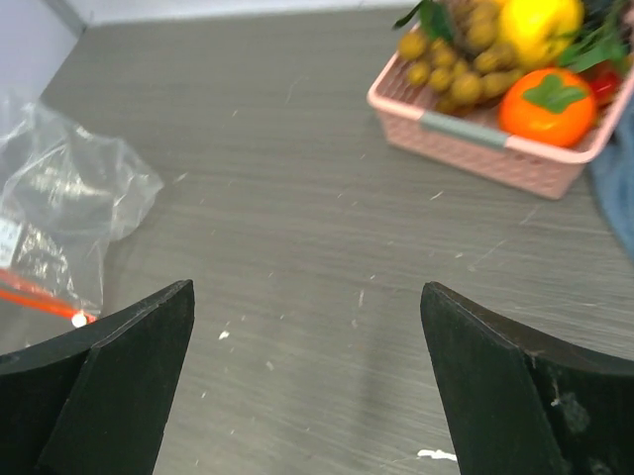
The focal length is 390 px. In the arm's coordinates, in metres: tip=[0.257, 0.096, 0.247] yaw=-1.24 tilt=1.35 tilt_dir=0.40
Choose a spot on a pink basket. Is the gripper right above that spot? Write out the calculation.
Pink basket: pixel (470, 143)
Going straight down, the gripper lands at: (385, 375)
Offset right in the picture ≈ 0.105 m
Offset up in the picture ≈ 0.198 m
Picture right, in the arm's axes = (cos(yaw), sin(yaw)) = (cos(-1.24), sin(-1.24)) = (0.325, -0.946)
Picture up, in the arm's axes = (-sin(yaw), cos(yaw)) = (0.946, 0.325)
Move = offset right × picture right + offset up × picture up = 0.105 × (0.325, -0.946) + 0.198 × (0.946, 0.325) = (0.221, -0.035) m
New position = tip + move = (0.257, 0.096) + (0.221, -0.035) = (0.478, 0.061) m
Distance to move = √(0.221² + (-0.035)²) = 0.224 m
Lined up (within 0.02 m)? 0.224 ≥ 0.02, so no
